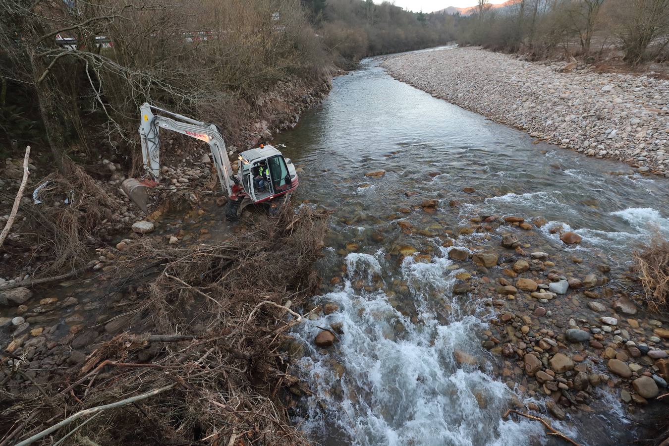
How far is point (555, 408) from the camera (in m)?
4.561
